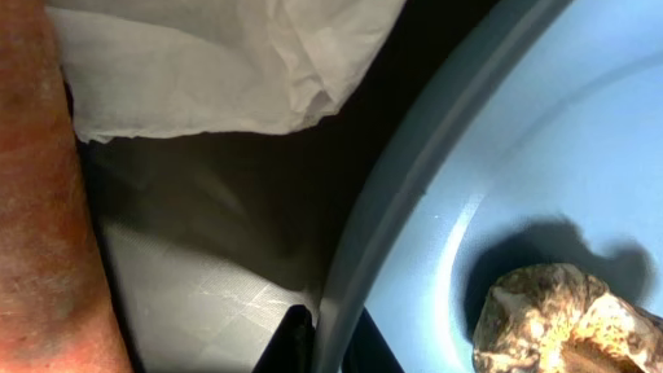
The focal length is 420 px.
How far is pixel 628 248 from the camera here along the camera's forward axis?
0.114 meters

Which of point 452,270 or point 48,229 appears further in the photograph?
point 452,270

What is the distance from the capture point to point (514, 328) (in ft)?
0.317

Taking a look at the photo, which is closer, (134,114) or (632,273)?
(134,114)

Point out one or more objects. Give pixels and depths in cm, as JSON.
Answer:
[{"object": "white napkin", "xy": [235, 34], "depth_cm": 7.6}, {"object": "brown food scrap", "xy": [583, 339], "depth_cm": 10.3}, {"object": "orange carrot", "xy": [0, 176], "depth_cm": 5.9}]

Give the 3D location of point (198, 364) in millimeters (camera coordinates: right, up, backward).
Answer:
(-35, -46, -110)

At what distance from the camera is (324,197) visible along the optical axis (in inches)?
3.75

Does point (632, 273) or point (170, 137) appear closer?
point (170, 137)

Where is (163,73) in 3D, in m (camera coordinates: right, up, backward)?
(-0.031, 0.021, -0.077)

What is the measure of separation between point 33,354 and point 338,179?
0.067 m

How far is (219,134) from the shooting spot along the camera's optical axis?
3.35 inches

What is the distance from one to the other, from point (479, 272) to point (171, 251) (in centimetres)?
7.5

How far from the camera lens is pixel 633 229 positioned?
111 mm

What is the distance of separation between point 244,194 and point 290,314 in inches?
1.07

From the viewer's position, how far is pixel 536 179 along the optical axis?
100mm

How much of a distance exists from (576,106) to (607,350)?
0.060 m

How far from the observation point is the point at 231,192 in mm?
91

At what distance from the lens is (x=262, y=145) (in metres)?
0.088
